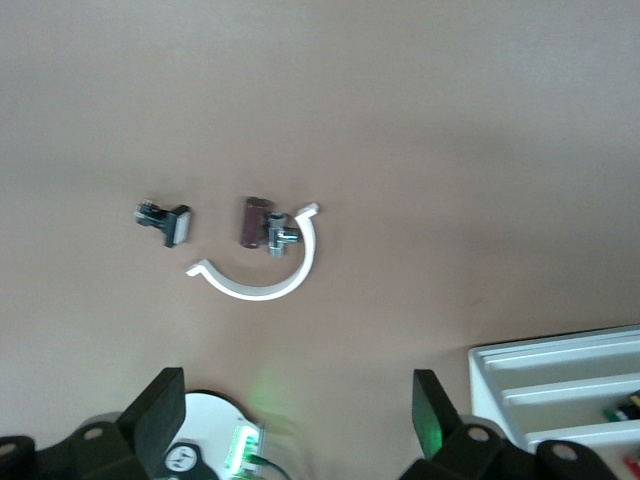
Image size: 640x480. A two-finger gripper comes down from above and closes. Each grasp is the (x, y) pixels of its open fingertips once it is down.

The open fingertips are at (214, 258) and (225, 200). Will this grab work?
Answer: No

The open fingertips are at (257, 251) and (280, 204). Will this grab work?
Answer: Yes

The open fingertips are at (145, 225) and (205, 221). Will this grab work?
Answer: No

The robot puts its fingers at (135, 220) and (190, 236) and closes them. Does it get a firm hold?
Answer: Yes

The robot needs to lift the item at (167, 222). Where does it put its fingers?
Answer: [[164, 249], [176, 190]]

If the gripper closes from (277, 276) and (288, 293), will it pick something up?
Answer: Yes

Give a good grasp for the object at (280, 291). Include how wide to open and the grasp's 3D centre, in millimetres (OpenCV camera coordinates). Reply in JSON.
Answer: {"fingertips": [[277, 271], [288, 297]], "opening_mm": 43, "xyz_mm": [-56, 56, 543]}

